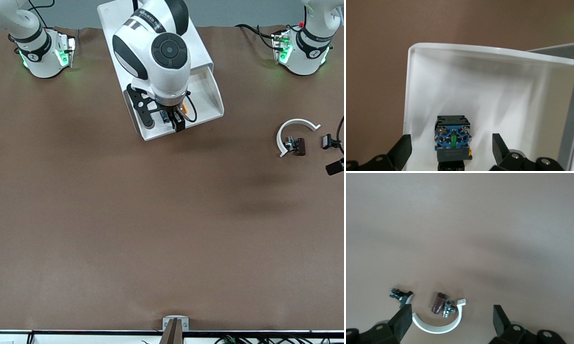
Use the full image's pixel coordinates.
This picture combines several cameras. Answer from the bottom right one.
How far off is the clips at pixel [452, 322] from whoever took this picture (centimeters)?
Approx. 46.2 cm.

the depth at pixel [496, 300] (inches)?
Approx. 17.3 in.

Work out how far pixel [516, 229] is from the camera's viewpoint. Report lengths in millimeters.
Approx. 374 mm.

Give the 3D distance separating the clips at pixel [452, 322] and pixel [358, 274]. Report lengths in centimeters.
Approx. 33.2 cm.

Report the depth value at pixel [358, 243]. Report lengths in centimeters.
Approx. 39.0 cm.

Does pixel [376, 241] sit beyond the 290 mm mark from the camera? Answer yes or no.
Yes.

